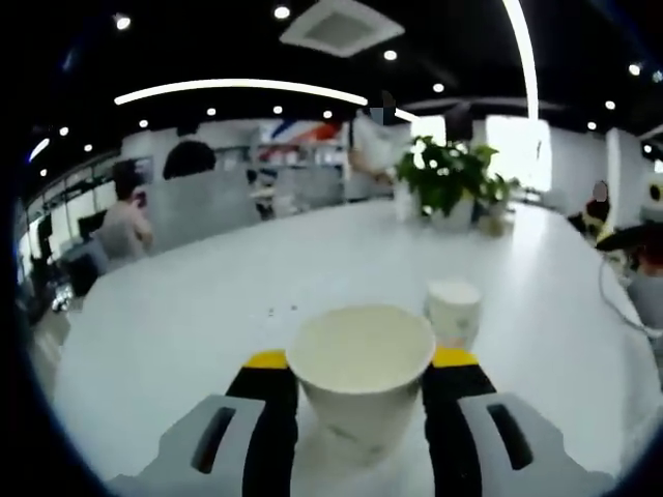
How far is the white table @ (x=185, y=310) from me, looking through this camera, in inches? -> That's 10.9 in.
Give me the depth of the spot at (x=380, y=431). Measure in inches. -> About 3.3 in from the camera.
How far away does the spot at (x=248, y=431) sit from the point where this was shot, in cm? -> About 4.8 cm.
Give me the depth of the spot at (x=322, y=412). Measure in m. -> Depth: 0.082 m.
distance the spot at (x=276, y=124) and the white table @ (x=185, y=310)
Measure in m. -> That's roughly 5.578 m.
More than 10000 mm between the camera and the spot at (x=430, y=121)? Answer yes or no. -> no
